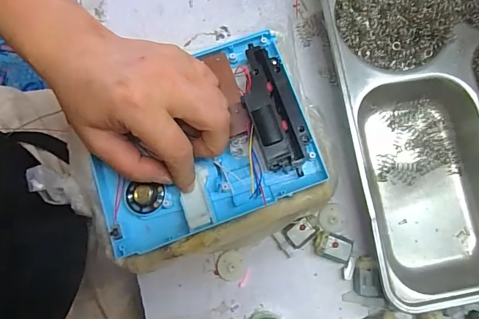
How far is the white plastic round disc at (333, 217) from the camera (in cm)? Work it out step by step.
Edges: (331, 202), (331, 232)
True size ≈ 2.5 cm
Apparent size = 232 - 202 = 30 px
Focal length ≈ 370 px
Depth = focal length * true size / apparent size = 370 * 2.5 / 30 = 30.8 cm
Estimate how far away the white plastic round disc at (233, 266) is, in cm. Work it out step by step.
Edges: (215, 267), (247, 267)
True size ≈ 2.6 cm
Apparent size = 247 - 215 = 32 px
Depth = focal length * true size / apparent size = 370 * 2.6 / 32 = 30.1 cm
